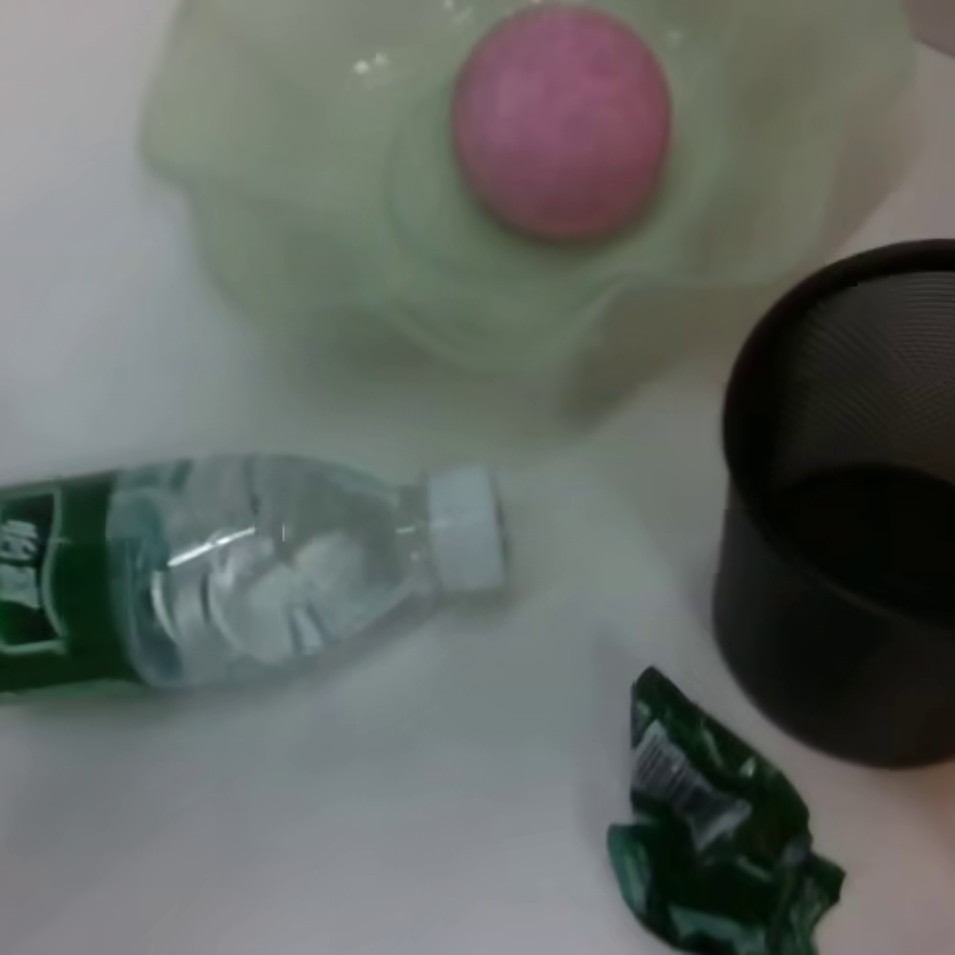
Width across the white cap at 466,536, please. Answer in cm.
1.8 cm
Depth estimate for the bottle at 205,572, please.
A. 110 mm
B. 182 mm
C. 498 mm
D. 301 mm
D
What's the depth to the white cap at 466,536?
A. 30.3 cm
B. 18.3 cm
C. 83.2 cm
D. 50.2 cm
A
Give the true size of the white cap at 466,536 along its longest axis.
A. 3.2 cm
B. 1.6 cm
A
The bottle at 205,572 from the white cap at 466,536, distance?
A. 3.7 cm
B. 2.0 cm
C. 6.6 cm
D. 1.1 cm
C
